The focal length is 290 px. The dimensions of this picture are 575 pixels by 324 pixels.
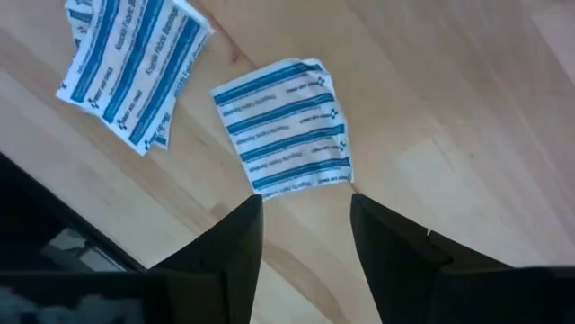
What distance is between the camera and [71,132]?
18.0cm

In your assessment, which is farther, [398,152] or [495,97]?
[398,152]

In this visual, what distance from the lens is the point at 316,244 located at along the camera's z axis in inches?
6.93

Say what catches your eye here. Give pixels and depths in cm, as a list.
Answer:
- blue-striped packet [284, 125]: 14.3 cm

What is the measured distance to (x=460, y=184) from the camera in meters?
0.135

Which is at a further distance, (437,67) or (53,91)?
(53,91)

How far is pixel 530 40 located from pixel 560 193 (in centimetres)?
6.9

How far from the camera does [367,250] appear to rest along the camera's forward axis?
9.4 centimetres

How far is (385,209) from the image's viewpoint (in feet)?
0.307

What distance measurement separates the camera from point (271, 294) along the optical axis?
20.7cm

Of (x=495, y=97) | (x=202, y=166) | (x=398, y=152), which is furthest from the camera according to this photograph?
(x=202, y=166)

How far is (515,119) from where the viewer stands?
0.383ft

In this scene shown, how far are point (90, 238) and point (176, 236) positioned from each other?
0.275ft

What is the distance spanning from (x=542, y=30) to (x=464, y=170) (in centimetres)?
5.9

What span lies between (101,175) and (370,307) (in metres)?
0.197

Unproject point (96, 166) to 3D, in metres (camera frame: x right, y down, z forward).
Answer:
(-0.123, 0.002, 0.189)

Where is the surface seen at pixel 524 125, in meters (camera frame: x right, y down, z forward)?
(0.096, -0.015, 0.117)

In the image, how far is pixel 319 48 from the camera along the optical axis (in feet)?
0.400
